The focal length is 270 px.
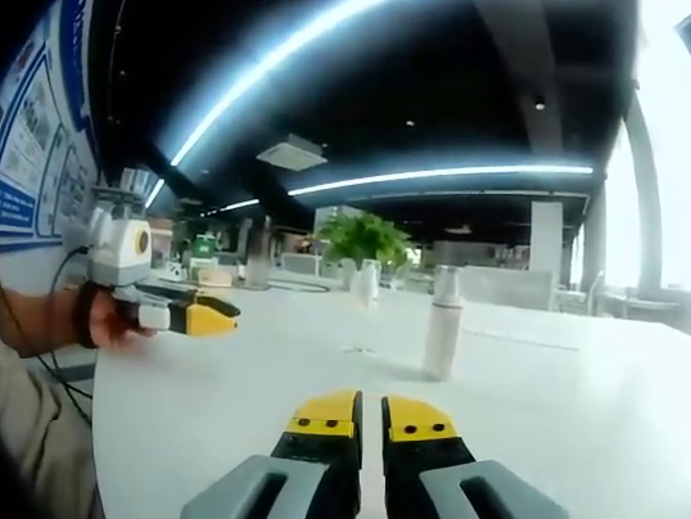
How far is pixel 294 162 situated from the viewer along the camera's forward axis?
436.4 cm

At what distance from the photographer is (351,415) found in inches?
3.25

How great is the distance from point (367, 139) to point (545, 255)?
3.98 metres

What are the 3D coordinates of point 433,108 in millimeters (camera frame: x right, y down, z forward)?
(935, -1708, 2607)

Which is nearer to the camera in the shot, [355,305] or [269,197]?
[355,305]

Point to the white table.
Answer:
(576,436)

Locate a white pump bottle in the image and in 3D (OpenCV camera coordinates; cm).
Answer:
(442, 323), at (9.8, 6.5, 26.0)

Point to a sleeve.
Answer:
(23, 436)

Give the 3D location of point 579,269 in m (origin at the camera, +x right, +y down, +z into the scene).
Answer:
(4.485, 0.168, 3.829)

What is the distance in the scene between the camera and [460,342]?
414 millimetres

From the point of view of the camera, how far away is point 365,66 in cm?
217.5

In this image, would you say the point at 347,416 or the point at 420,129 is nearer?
the point at 347,416

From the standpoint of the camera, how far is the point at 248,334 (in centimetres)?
35.5

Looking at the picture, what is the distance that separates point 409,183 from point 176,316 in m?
4.92

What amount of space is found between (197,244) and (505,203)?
18.269ft

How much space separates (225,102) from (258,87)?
1.744ft

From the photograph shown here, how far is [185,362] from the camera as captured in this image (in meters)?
0.22

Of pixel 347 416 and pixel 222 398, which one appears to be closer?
pixel 347 416

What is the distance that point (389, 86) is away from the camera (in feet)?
7.93

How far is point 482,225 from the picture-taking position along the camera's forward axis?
498.0 centimetres

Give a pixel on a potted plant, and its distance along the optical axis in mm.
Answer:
(364, 237), 974 mm
